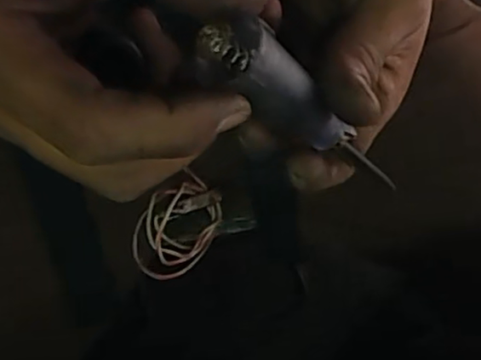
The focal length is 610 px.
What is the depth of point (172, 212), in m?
0.371
